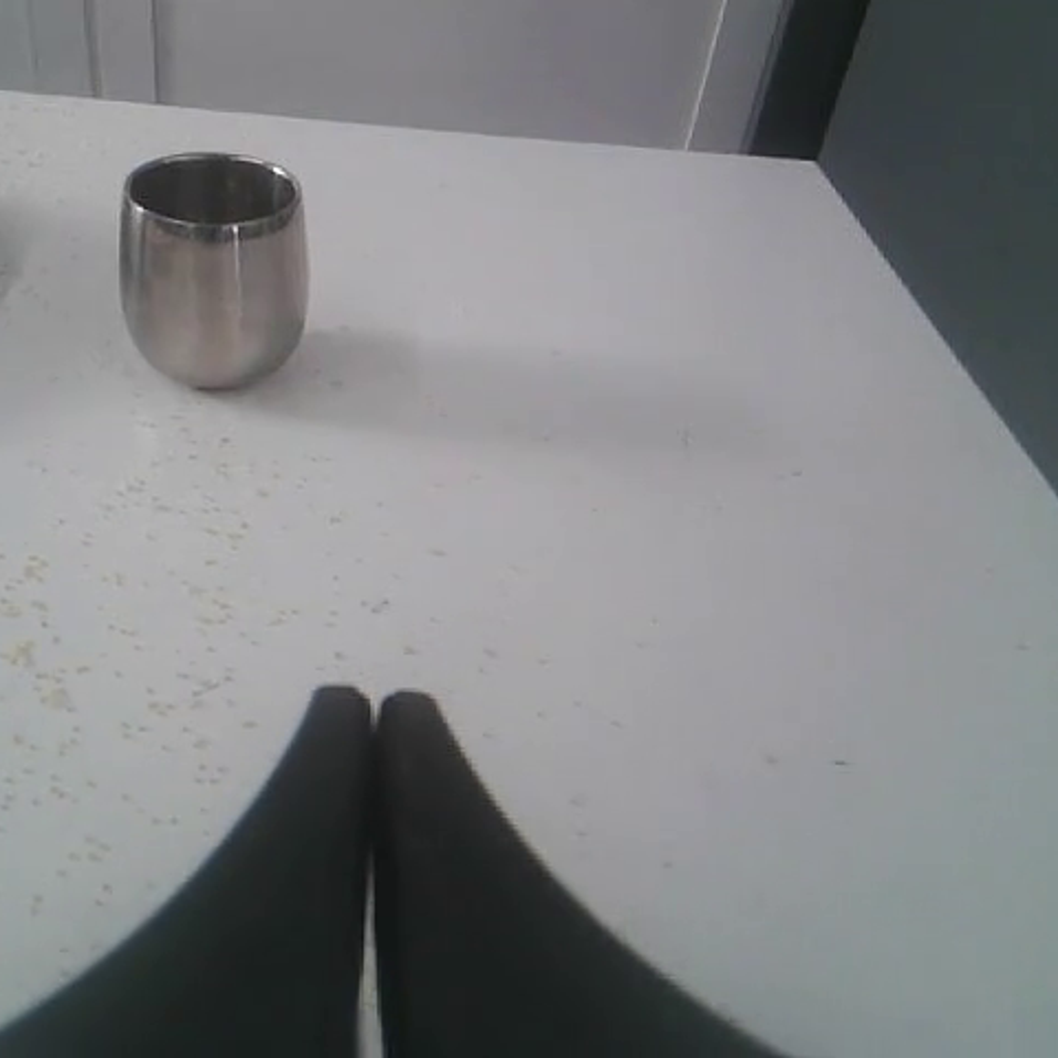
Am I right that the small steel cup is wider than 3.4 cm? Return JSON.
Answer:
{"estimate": true}
